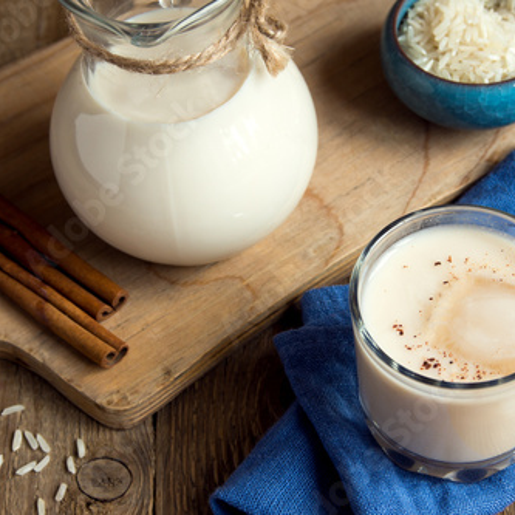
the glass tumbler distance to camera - 22.1 in
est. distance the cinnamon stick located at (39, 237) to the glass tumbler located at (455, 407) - 8.6 in
